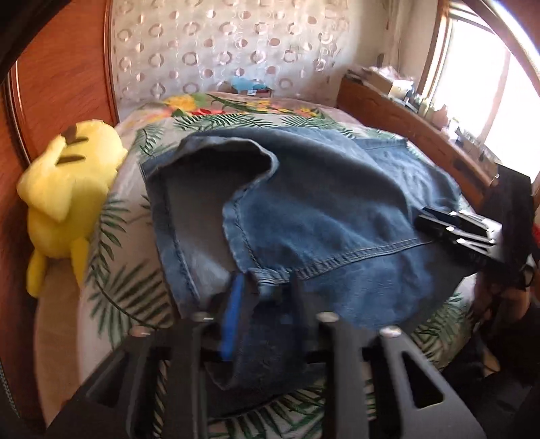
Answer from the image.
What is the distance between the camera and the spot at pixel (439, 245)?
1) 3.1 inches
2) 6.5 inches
2)
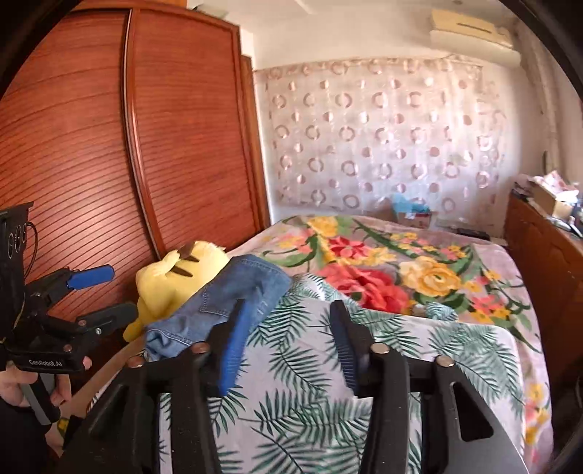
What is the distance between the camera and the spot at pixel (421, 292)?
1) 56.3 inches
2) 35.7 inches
2)
